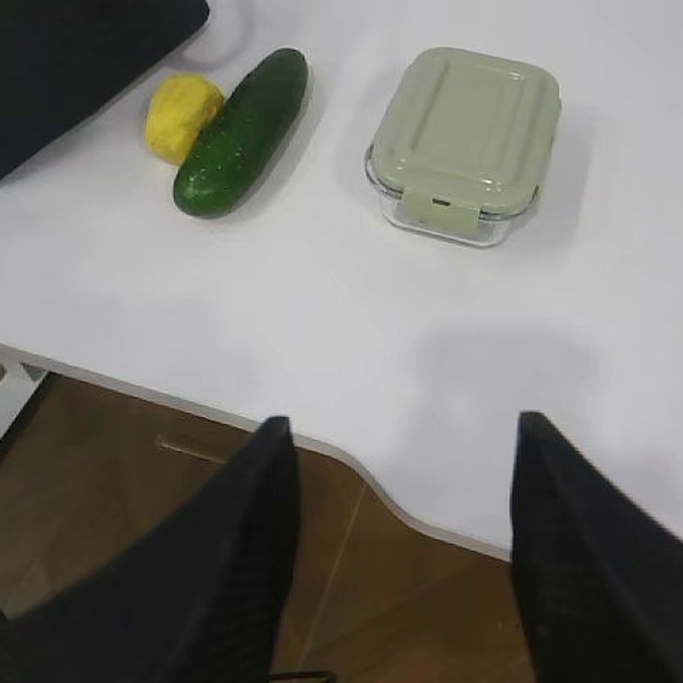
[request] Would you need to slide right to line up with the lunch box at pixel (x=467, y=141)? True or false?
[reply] true
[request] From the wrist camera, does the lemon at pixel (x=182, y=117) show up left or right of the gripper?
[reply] left
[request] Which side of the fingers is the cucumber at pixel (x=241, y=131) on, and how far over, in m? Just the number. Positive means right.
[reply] -0.10
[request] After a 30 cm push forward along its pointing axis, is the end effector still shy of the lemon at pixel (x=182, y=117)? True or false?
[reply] true
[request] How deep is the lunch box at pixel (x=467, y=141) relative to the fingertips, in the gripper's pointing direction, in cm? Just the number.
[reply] 34
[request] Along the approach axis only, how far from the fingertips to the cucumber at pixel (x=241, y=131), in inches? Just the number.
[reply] 14
